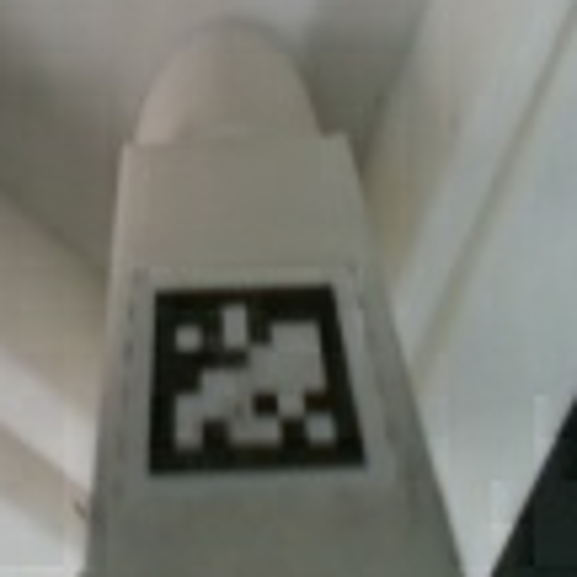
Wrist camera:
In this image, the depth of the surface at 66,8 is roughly 13.3 centimetres.
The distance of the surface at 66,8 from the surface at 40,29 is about 0.5 centimetres.
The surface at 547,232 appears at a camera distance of 12.4 centimetres.
